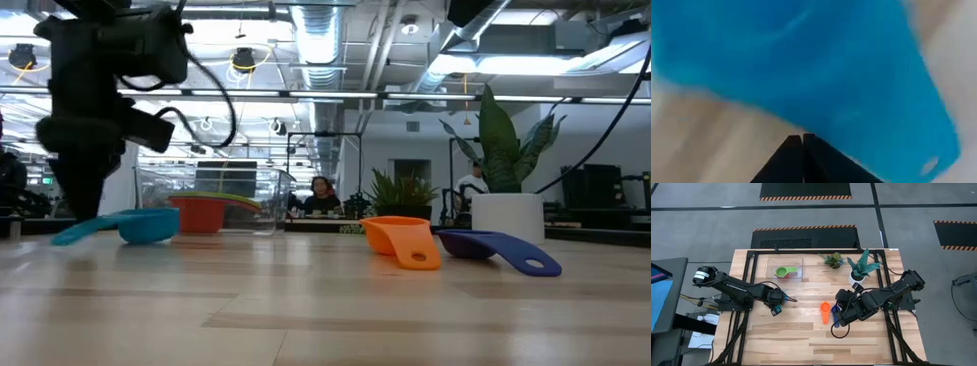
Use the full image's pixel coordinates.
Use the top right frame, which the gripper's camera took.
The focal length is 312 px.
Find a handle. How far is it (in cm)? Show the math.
Position in the image: (846, 126)
Opposite edges: (651, 56), (922, 56)
Span in pixels = 922 - 651 = 271 px
Actual span ~ 10.4 cm
Depth = focal length * actual span / span in pixels = 312 * 10.4 / 271 = 12.0 cm
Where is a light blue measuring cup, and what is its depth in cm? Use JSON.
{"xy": [769, 24], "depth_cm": 11.7}
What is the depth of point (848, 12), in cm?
11.5
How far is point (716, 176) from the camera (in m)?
0.133
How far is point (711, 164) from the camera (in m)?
0.131
